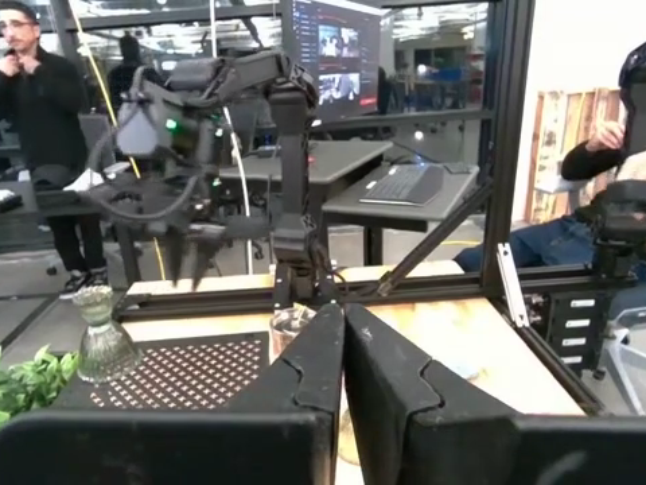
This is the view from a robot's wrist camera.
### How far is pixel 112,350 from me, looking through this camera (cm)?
Depth: 46cm.

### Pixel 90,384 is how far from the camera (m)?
0.46m.

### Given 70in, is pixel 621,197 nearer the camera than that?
yes

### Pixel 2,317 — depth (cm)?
Close to 241cm.

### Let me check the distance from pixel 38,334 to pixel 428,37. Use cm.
309cm or so.

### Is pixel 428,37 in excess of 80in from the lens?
yes

